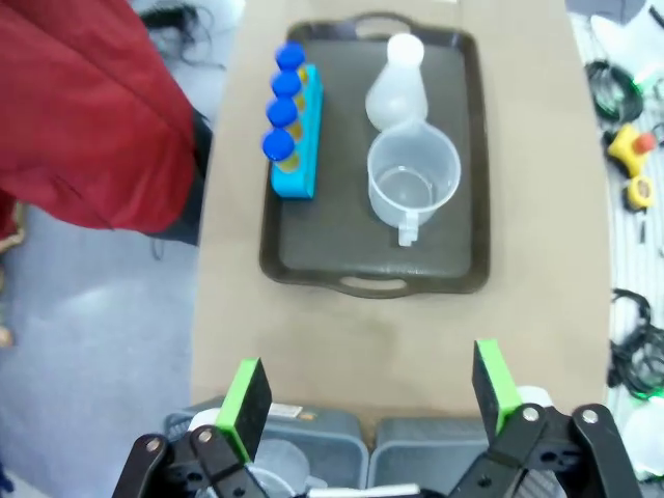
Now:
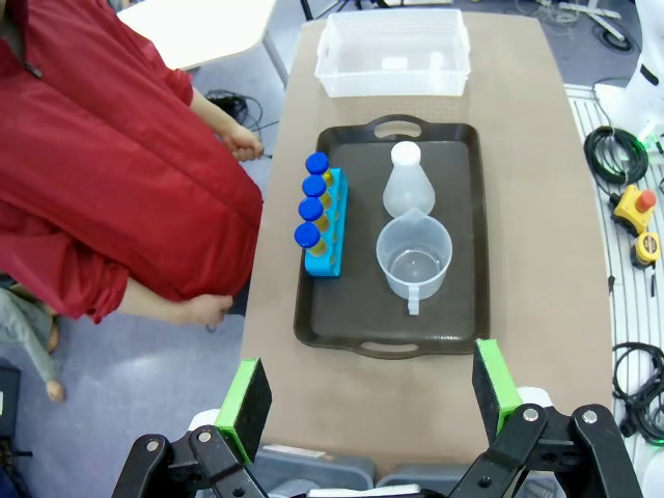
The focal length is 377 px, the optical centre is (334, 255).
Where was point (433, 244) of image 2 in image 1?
[429, 163]
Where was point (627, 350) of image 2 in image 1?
[614, 296]
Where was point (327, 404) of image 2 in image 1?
[300, 350]
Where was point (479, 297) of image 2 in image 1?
[477, 228]
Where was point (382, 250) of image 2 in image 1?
[372, 166]
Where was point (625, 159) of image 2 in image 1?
[620, 96]
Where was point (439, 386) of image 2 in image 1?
[430, 329]
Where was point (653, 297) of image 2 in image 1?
[642, 244]
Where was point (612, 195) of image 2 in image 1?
[606, 132]
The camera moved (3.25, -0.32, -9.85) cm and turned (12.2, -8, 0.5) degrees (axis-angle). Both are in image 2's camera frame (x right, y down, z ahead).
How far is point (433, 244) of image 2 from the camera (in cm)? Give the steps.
Match in image 1: (429, 163)
Lens distortion: small
Without the rotation = (429, 163) rotated by (-12.2, 8, -0.5) degrees = (483, 242)
Disparity in x = 483 - 433 = 50 px
Pixels from centre = 483 - 334 = 149 px
Depth = (focal length * move right - pixels from centre * move ahead) / disparity = (377 * 3.25 - 149 * (-9.85)) / 50 = (1225.25 - (-1467.65)) / 50 = 2692.9 / 50 = 53.9 cm
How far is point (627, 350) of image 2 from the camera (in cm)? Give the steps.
Match in image 1: (614, 296)
Lens distortion: too large to triangulate
Depth: about 55.9 cm
